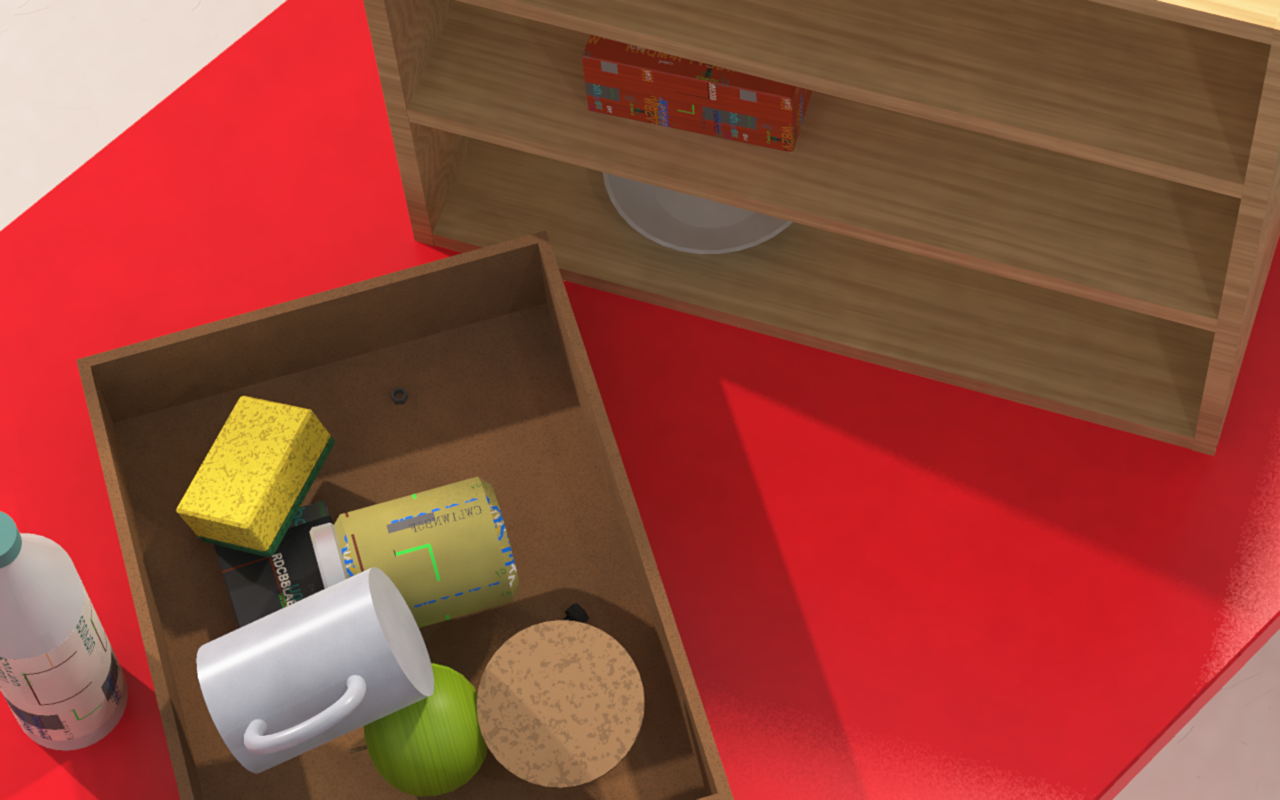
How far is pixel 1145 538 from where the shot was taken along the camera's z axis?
1.98 m

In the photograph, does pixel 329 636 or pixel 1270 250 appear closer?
pixel 329 636

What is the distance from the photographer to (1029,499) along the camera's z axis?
6.547ft

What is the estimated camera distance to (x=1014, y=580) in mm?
1969

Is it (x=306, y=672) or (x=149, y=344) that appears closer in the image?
(x=306, y=672)

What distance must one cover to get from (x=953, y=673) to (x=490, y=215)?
0.43 meters

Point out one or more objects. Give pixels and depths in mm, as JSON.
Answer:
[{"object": "coaster", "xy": [560, 704], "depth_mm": 1871}, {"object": "jar", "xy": [427, 550], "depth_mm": 1888}]

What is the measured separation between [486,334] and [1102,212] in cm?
40.9

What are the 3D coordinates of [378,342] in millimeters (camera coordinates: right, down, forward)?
(-166, -37, 2063)

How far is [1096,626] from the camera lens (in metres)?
1.95

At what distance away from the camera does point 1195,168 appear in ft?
5.76

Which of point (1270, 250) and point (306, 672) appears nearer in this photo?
point (306, 672)

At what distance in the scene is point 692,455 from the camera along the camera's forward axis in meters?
2.02

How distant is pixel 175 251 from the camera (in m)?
2.12

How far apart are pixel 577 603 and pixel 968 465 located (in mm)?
258

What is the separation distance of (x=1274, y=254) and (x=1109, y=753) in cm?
36.5

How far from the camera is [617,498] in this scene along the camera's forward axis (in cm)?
195.6

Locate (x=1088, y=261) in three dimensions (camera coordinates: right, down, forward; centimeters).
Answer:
(26.2, -8.1, 189.5)
